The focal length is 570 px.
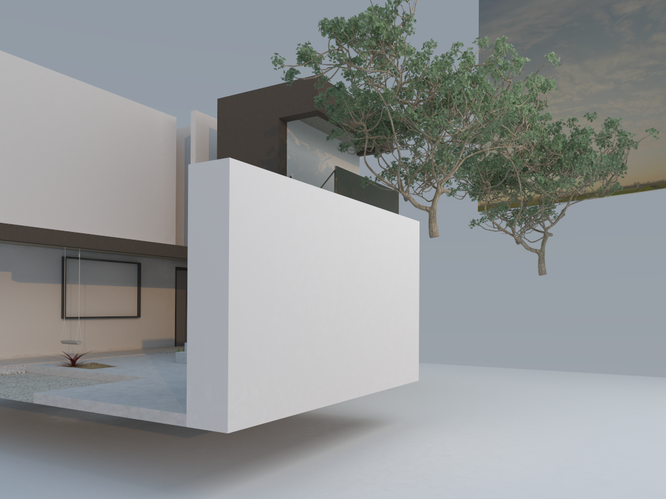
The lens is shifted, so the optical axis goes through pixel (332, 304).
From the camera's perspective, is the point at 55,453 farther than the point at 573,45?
No

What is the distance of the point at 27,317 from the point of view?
1122cm

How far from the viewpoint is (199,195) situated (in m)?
5.09

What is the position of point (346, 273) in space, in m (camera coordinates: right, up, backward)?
(0.16, 0.35, -6.65)

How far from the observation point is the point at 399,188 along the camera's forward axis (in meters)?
10.4

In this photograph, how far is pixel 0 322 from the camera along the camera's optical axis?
1078cm

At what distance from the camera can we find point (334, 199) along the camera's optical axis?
641cm

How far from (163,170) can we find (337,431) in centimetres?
906

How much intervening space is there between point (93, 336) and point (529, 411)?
9.02 metres

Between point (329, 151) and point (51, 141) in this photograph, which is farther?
point (329, 151)

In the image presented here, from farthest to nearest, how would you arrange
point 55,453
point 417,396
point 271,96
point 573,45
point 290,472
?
point 573,45 → point 271,96 → point 417,396 → point 55,453 → point 290,472

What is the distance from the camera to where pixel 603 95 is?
1944 centimetres

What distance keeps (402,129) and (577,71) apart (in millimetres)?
12469

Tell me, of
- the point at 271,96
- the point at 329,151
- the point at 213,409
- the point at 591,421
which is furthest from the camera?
the point at 329,151

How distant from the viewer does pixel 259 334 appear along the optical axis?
5270 millimetres

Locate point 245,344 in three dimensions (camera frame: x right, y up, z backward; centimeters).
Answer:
(-78, -36, -510)

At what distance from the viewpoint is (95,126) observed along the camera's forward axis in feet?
41.1

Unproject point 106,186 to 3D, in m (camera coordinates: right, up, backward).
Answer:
(-5.03, 2.60, -12.77)

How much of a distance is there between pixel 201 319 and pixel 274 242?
3.34 ft

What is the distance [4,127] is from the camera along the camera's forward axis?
426 inches

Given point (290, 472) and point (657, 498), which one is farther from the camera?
point (290, 472)

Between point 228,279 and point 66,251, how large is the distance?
8467mm

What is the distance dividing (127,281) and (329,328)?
8.39m
